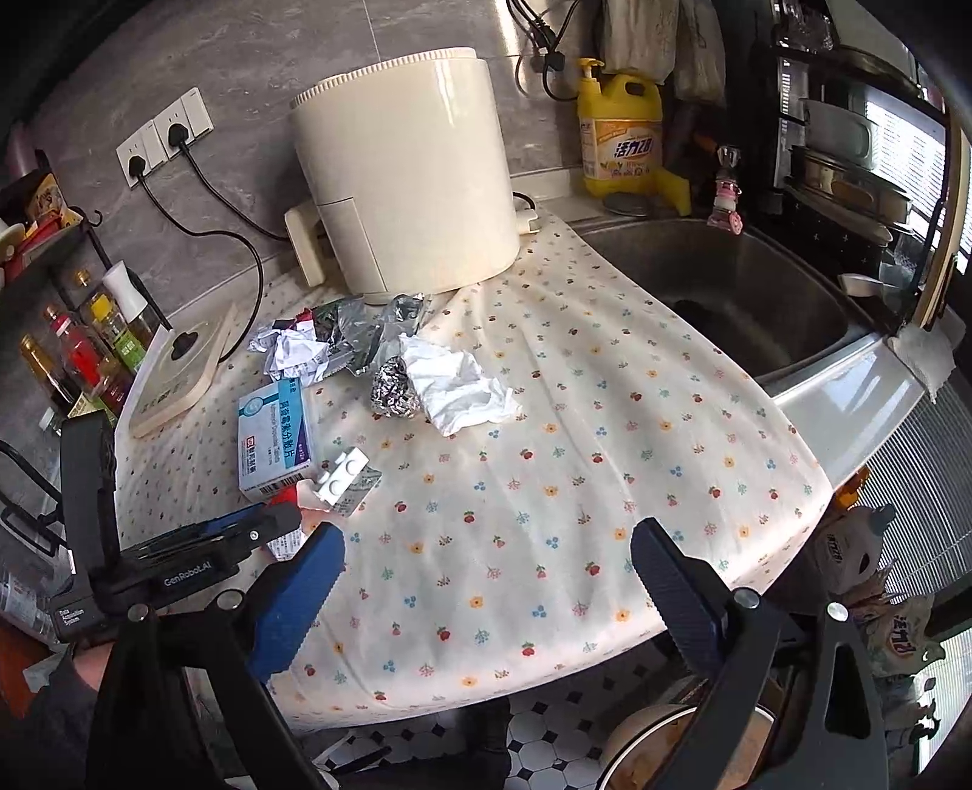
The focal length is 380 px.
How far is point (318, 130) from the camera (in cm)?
23.0
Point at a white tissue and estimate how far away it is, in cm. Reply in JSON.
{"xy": [461, 389], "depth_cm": 25.1}
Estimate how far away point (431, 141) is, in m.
0.26
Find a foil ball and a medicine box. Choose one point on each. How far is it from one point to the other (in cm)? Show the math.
Foil ball: pixel (393, 389), depth ≈ 26.3 cm
Medicine box: pixel (277, 438), depth ≈ 25.9 cm
Difference across the image ≈ 10.3 cm
Depth difference = 26.3 − 25.9 = 0.4 cm
Distance = √(difference across the image² + depth difference²) = √(10.3² + 0.4²) = 10.3 cm
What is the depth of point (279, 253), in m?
0.50
